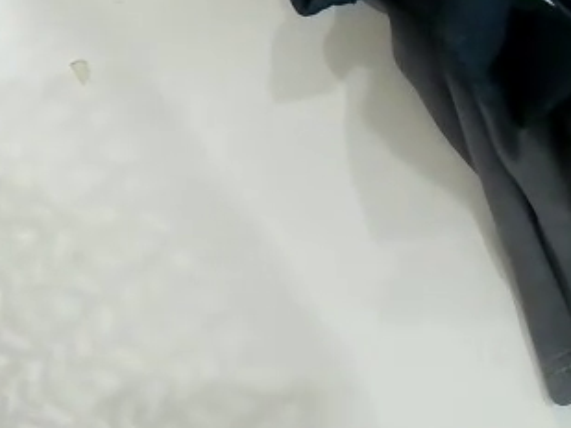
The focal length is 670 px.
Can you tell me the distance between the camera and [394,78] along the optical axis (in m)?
0.269

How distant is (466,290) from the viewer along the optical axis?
24.7 centimetres

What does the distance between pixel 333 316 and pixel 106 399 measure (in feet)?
0.311

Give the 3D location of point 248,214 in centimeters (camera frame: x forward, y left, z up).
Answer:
(26.1, 1.4, 0.0)

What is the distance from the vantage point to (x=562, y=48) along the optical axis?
0.188 metres

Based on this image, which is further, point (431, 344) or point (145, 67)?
point (145, 67)

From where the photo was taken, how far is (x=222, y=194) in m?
0.264

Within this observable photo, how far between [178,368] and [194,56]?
0.131 m

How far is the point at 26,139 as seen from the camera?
0.909ft

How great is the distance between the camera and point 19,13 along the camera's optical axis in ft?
0.963

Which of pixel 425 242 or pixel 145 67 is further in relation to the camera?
pixel 145 67

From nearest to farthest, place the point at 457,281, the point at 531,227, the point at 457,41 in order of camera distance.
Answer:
the point at 457,41 < the point at 531,227 < the point at 457,281

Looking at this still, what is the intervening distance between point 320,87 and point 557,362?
14.3cm

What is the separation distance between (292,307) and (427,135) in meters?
0.087

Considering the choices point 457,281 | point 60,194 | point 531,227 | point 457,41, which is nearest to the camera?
point 457,41

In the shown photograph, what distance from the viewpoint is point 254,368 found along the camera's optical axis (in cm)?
24.7

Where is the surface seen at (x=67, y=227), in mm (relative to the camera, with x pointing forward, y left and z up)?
(266, 90, -5)

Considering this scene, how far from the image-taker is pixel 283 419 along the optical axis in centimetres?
24.2

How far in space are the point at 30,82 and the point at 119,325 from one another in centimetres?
12.0

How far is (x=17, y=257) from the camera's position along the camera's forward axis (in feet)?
0.869

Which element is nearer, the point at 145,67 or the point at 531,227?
the point at 531,227

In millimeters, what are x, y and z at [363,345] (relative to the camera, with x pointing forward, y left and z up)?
(246, -29, -49)

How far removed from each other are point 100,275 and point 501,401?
0.540 ft
